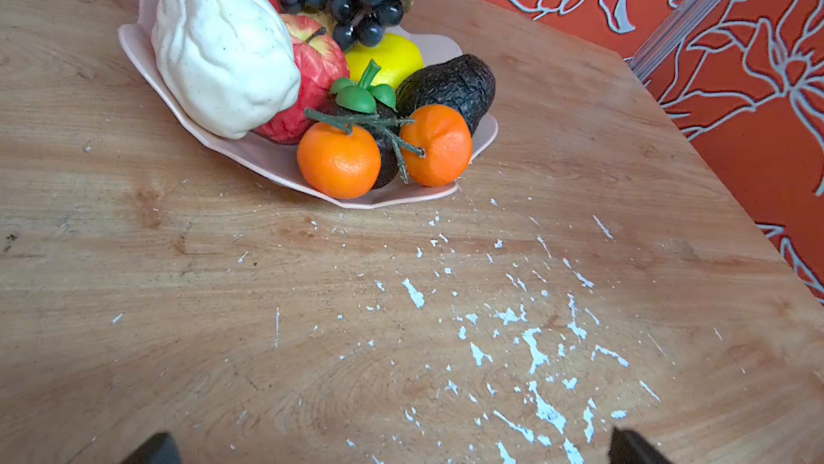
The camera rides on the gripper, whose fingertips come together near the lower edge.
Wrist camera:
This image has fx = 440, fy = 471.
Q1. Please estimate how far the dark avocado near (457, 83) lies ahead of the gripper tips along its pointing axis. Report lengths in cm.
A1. 21.9 cm

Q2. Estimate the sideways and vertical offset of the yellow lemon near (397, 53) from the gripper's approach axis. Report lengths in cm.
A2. 0.6 cm to the right, 3.7 cm up

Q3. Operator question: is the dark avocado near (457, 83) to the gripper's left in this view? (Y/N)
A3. N

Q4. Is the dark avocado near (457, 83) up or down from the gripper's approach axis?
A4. up

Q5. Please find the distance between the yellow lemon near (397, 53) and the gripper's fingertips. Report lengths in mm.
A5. 267 mm

